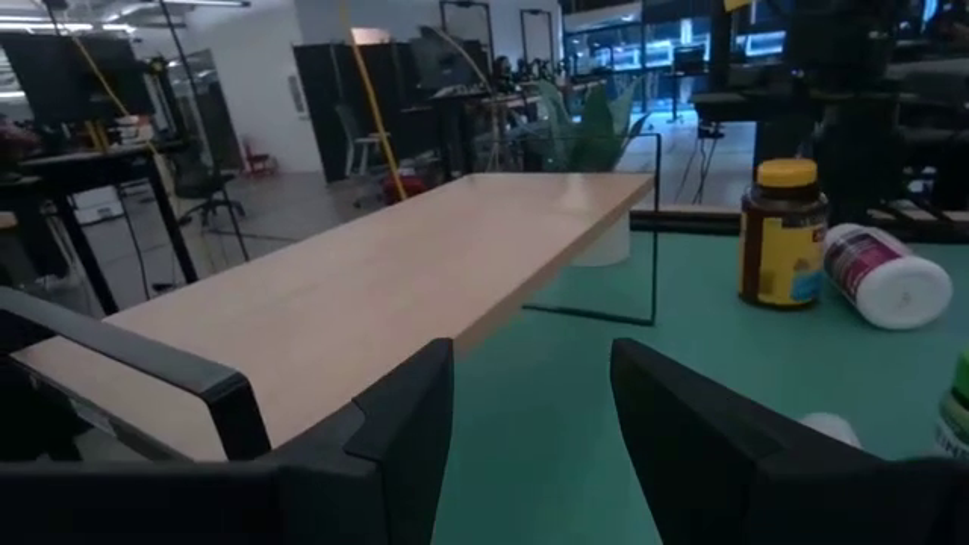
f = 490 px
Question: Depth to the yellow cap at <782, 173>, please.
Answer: ~0.444 m

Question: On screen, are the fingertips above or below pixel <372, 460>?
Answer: above

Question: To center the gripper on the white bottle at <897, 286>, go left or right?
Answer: right

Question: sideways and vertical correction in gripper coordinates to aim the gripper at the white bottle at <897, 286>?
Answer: right by 0.320 m, then down by 0.087 m

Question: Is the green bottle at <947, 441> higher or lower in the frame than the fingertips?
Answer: lower

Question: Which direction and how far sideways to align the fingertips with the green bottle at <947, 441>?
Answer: right by 0.209 m

